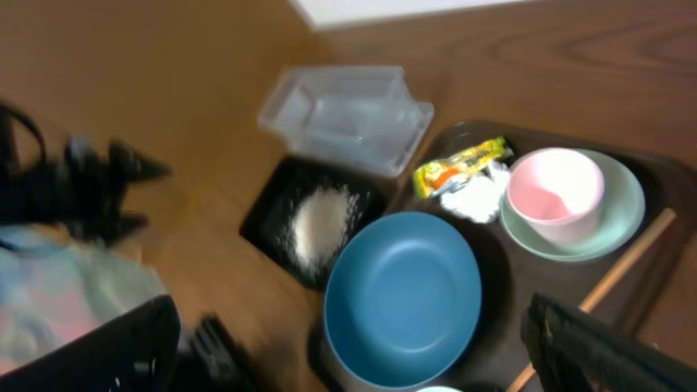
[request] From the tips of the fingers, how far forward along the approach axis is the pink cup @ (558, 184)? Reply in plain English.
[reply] Along the gripper's pointing direction, the pink cup @ (558, 184) lies ahead of the fingertips by 8.9 in.
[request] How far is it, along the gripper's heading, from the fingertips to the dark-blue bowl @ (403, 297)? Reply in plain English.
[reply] The approach depth from the fingertips to the dark-blue bowl @ (403, 297) is about 11.1 in.
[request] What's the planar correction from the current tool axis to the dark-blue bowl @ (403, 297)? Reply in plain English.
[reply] To line the gripper up with the dark-blue bowl @ (403, 297) in its own frame, it should move 2.8 in right and 9.2 in down.
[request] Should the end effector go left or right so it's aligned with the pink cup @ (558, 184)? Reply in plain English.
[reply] To reach the pink cup @ (558, 184), the hand has to go right.
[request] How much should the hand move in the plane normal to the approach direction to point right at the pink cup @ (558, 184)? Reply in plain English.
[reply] In the gripper's frame, pointing the fingers straight at the pink cup @ (558, 184) calls for a shift of 7.6 in right and 2.1 in down.
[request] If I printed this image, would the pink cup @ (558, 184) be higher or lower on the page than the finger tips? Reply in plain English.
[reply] The pink cup @ (558, 184) is higher in the image.
